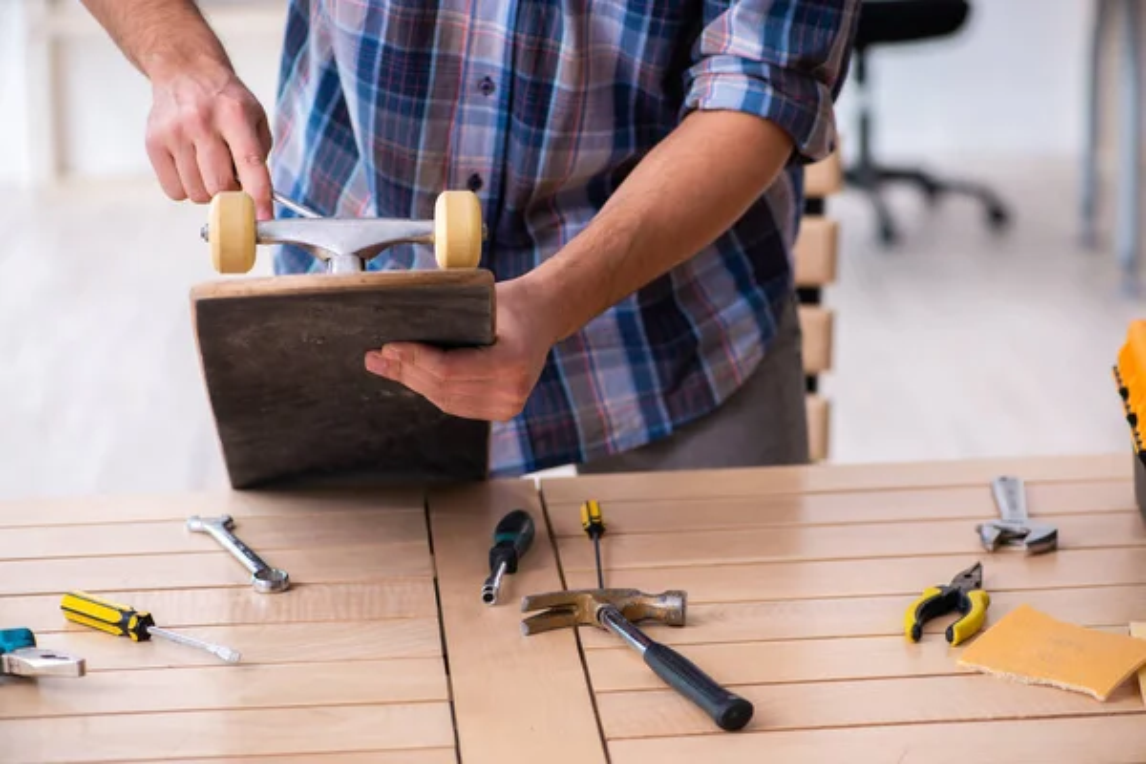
- i need the depth for the skateboard truck located at (342, 233)
[m] Reply in plain English.
- Depth: 1.79 meters.
- So which is further, the skateboard located at (329, 337) or the surface at (495, 125)? Reply in plain English.
- The surface at (495, 125), by depth.
- Taking the surface at (409, 297) as the closer one, how much farther is the surface at (535, 58)? [m] Reply in plain English.
- About 0.49 meters further away.
- Please determine how far apart the skateboard truck located at (342, 233) and the skateboard located at (329, 337) are. [m] Reply in plain English.
- Estimated: 0.08 meters.
- depth of the screwdriver located at (130, 623)
[m] Reply in plain English.
- I'd estimate 1.76 meters.
- Taking depth into account, what's the distance between the screwdriver located at (130, 623) and the hammer located at (652, 652)? [m] Reply in plain English.
- My estimate is 0.38 meters.
